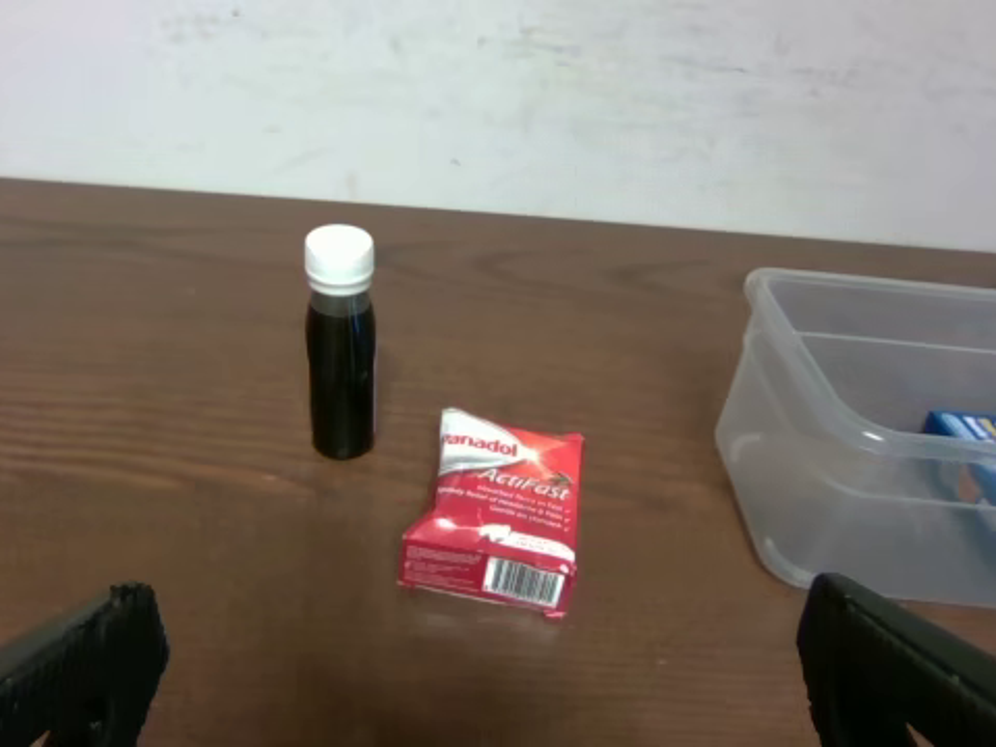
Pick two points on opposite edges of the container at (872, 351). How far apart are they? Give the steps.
Physical size ≈ 15.0 cm
Edge pixels: (912, 599), (943, 285)
Size in the image = sqrt((943 - 912)^2 + (599 - 285)^2) = 316 px
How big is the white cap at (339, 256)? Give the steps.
Physical size ≈ 3.0 cm
Edge pixels: (339, 225), (339, 295)
Size in the image = 295 - 225 = 70 px
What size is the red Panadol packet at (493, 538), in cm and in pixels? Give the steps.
Physical size ≈ 7.9 cm
Edge pixels: (481, 599), (516, 428)
Size in the image = sqrt((516 - 481)^2 + (599 - 428)^2) = 175 px
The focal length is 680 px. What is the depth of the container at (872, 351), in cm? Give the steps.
Depth = focal length * physical size / size in the image = 680 * 15.0 / 316 = 32.3 cm
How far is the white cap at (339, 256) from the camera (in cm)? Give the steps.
Depth = focal length * physical size / size in the image = 680 * 3.0 / 70 = 29.1 cm
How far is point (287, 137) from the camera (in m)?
0.565
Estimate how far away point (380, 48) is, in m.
0.526
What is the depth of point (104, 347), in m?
0.399
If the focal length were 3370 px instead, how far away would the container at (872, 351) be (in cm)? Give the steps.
Depth = focal length * physical size / size in the image = 3370 * 15.0 / 316 = 160.0 cm
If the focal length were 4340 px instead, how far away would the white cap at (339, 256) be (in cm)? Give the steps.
Depth = focal length * physical size / size in the image = 4340 * 3.0 / 70 = 186.0 cm
